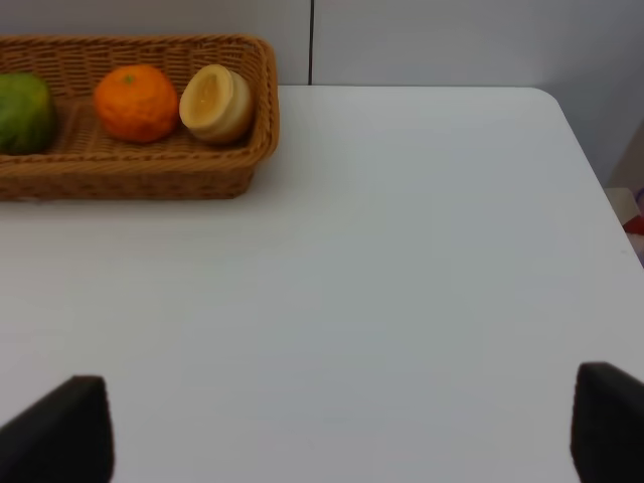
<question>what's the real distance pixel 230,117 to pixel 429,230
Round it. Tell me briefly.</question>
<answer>Around 20 centimeters, point to point.</answer>
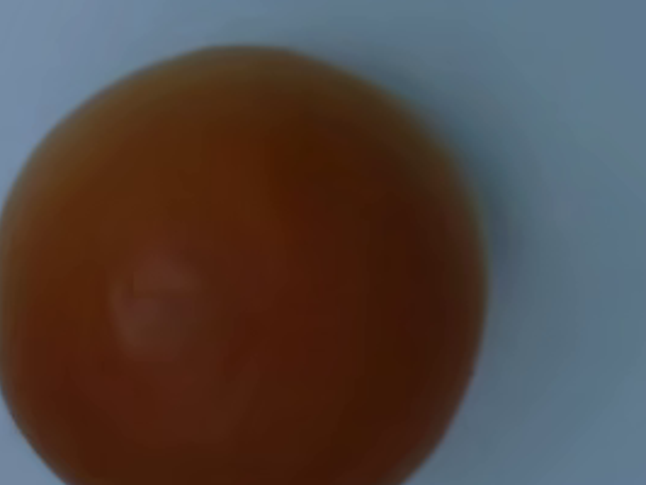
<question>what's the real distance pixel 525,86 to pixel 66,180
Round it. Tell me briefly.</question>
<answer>Around 8 centimeters, point to point.</answer>
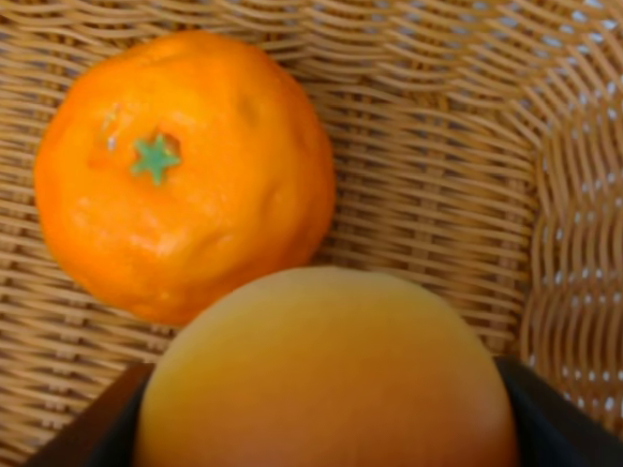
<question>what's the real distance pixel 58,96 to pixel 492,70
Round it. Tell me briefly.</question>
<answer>Around 13 centimeters, point to point.</answer>
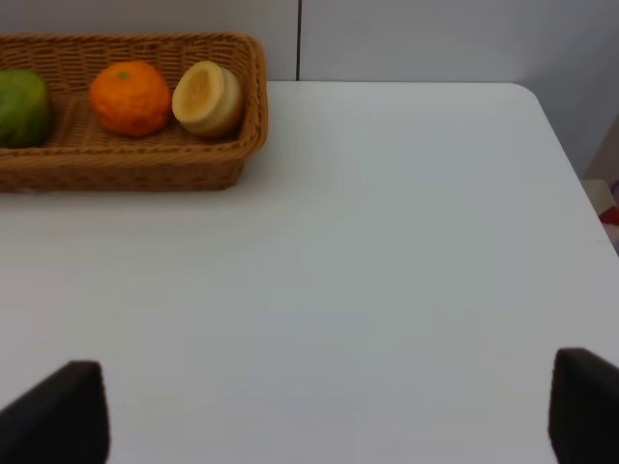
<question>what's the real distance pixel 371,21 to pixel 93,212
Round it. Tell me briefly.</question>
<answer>Around 35 centimeters, point to point.</answer>
